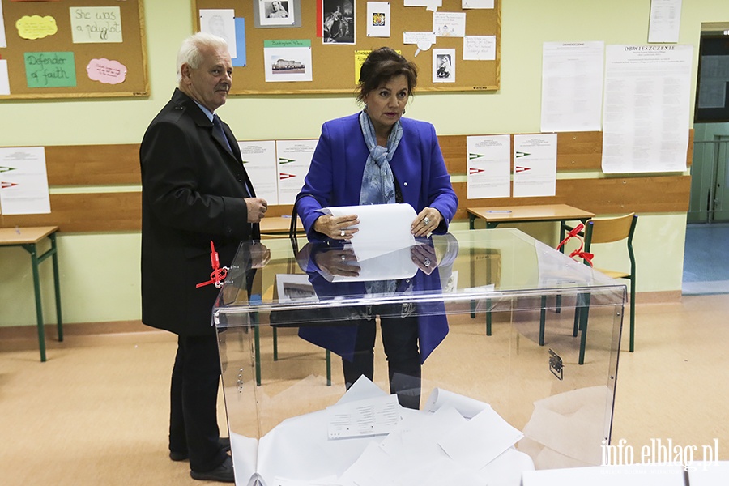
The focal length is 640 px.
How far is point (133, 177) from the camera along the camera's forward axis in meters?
3.89

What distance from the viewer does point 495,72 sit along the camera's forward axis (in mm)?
4062

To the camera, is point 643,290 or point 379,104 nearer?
point 379,104

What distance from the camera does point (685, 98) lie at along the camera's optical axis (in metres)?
4.25

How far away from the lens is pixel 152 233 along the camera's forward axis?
2127 millimetres

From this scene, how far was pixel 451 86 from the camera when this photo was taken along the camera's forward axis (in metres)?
4.05

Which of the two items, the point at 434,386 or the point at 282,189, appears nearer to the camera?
the point at 434,386

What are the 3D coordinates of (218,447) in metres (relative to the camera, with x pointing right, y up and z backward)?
(-0.53, -0.74, -2.32)

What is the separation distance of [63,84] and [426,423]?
343cm

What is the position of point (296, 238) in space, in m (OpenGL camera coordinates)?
(-0.20, 0.01, -1.86)

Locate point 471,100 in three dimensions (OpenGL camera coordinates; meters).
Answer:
(0.69, 0.91, -4.10)

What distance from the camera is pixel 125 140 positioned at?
3867 millimetres

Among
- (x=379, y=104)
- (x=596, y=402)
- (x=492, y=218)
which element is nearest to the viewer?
(x=596, y=402)

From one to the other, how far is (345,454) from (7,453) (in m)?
2.05

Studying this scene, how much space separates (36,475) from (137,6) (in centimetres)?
261

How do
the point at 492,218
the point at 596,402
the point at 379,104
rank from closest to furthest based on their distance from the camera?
the point at 596,402 → the point at 379,104 → the point at 492,218

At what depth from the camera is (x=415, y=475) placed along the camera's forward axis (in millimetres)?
1114

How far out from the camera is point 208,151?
6.86 feet

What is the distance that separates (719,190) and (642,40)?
297 centimetres

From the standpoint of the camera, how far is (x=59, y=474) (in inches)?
95.0

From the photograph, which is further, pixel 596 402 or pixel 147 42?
pixel 147 42

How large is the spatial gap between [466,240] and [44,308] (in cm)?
321

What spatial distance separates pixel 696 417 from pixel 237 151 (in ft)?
7.26
